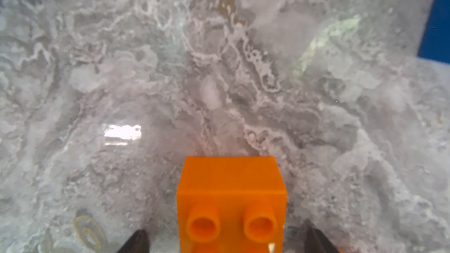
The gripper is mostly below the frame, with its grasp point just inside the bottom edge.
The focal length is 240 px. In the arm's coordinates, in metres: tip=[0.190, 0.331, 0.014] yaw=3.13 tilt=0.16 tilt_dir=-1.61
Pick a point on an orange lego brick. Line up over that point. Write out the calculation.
Orange lego brick: at (230, 231)
Where the gripper would land: (226, 244)
Gap right in the image ≈ 0.002 m
Gap up in the image ≈ 0.022 m
Image right, in the arm's axes = (cos(yaw), sin(yaw)) = (cos(3.13), sin(3.13)) = (-1.000, 0.012)
Image up, in the arm's axes = (-sin(yaw), cos(yaw)) = (-0.012, -1.000)
Move = gap right × image right + gap up × image up = 0.002 × (-1.000, 0.012) + 0.022 × (-0.012, -1.000) = (-0.002, -0.022) m
Goal = tip + move = (0.190, 0.331) + (-0.002, -0.022) = (0.188, 0.309) m
Length of the move = √((-0.002)² + (-0.022)²) = 0.022 m
Lined up already (within 0.02 m)? 0.022 ≥ 0.02, so no
